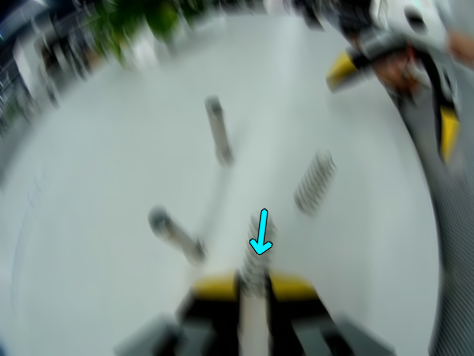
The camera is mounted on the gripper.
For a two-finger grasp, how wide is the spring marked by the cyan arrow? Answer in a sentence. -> That'd be about 0.6 inches.
